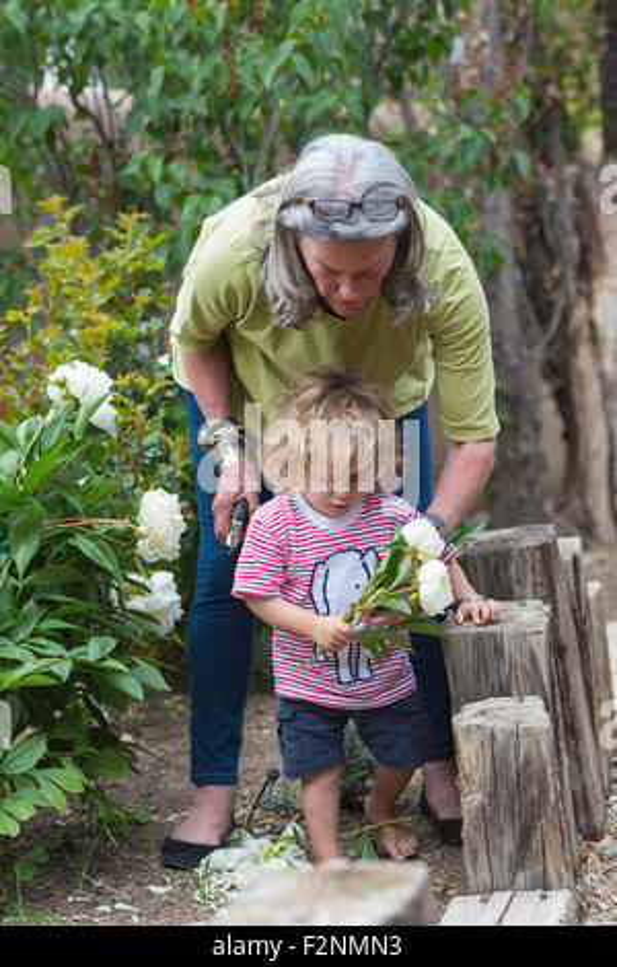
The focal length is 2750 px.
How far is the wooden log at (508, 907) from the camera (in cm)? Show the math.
Edge pixels: (443, 913), (577, 910)
True span ~ 22.9 cm
Span in pixels = sqrt((577 - 443)**2 + (913 - 910)**2) = 134 px
Distance = focal length * true span / span in pixels = 2750 * 22.9 / 134 = 470.0 cm
